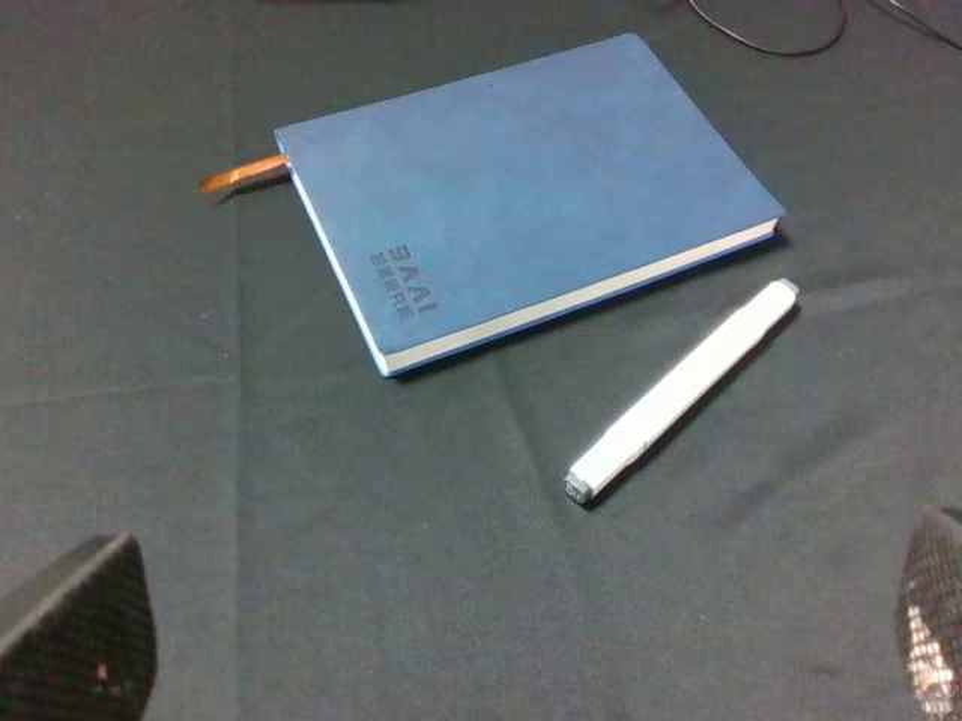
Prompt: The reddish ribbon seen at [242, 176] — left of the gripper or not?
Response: yep

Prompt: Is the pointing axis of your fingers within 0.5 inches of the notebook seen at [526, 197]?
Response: nope

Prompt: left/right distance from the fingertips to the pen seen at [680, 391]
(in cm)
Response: right: 8.1 centimetres

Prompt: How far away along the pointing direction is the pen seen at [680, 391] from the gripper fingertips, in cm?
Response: approximately 25.6 centimetres

